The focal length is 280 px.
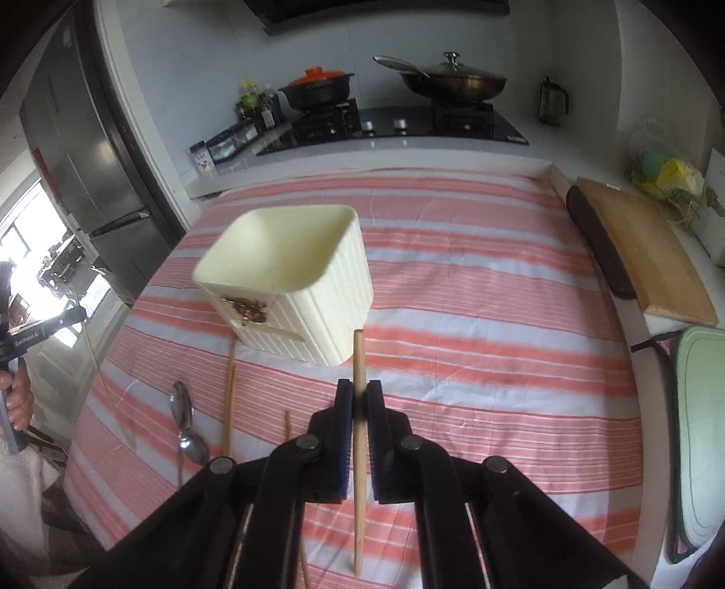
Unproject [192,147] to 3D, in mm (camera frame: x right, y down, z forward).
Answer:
(-512, -515, 640)

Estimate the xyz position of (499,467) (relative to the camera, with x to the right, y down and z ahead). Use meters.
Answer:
(0.041, 0.044, 0.064)

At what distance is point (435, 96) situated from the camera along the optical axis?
54.7cm

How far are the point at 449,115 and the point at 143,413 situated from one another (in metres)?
0.929

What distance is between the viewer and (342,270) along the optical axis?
0.862ft

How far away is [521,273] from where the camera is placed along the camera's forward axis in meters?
0.329

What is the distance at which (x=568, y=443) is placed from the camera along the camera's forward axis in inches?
7.63

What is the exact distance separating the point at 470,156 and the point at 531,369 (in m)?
0.453

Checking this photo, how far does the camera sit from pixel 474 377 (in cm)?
26.2

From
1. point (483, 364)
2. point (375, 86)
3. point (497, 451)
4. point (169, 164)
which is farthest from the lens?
point (375, 86)

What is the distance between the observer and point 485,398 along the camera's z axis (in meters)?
0.247

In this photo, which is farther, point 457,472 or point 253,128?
point 253,128

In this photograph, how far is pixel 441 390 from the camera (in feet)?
0.861

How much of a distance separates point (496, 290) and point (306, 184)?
488mm

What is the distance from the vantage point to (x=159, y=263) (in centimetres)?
92.9

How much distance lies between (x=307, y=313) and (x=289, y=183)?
516 millimetres

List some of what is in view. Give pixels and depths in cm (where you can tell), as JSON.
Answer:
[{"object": "cream holder", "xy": [290, 276]}, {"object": "orange-lidded pot", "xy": [316, 86], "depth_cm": 60.0}, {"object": "lidded pan", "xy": [453, 79]}, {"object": "pale green tray", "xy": [702, 430]}, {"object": "wooden board", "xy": [643, 244]}, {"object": "fridge", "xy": [91, 158]}]

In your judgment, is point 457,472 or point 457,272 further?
point 457,272
